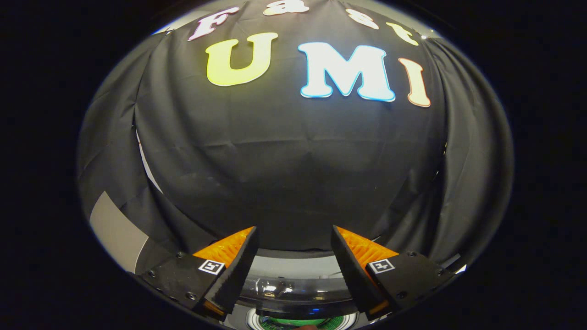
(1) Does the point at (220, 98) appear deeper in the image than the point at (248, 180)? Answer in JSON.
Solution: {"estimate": false}
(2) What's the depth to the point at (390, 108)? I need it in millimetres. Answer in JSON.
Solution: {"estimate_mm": 468}
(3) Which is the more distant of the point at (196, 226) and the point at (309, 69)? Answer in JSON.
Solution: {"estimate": "point at (196, 226)"}
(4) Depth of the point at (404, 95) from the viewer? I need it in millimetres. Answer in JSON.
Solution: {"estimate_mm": 431}
